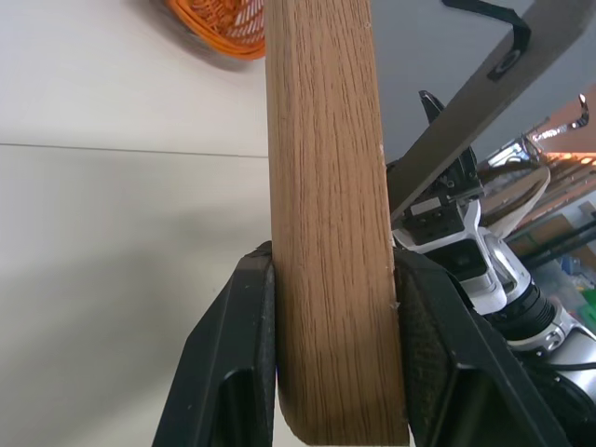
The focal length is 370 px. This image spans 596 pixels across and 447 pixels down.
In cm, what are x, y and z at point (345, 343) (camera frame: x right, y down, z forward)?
(1.0, 2.5, 7.7)

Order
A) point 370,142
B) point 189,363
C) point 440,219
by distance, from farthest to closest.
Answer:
point 440,219 → point 370,142 → point 189,363

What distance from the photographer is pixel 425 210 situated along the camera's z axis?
0.718 feet

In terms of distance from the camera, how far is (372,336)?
77 millimetres

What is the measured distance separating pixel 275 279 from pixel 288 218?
0.01m

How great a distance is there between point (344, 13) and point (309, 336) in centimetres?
8.4

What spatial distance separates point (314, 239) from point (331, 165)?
19 mm

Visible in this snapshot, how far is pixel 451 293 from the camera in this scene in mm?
71

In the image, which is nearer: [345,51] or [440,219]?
[345,51]

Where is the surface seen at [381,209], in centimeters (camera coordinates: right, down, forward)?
(1.9, -0.4, 8.5)

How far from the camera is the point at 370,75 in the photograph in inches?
3.74

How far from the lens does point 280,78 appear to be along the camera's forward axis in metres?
0.10

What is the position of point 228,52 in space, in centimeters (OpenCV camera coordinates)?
(-8.1, -20.4, 42.7)

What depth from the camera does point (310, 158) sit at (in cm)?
8.8

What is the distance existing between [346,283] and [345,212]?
1.6 cm

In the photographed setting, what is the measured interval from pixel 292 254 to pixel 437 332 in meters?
0.03

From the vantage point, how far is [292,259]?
3.26 inches

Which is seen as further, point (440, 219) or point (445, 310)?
point (440, 219)

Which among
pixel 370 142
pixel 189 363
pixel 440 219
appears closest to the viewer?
pixel 189 363

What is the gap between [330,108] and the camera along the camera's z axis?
0.301ft

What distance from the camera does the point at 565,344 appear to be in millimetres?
325

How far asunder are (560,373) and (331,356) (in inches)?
13.47

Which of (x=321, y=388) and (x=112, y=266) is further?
(x=112, y=266)
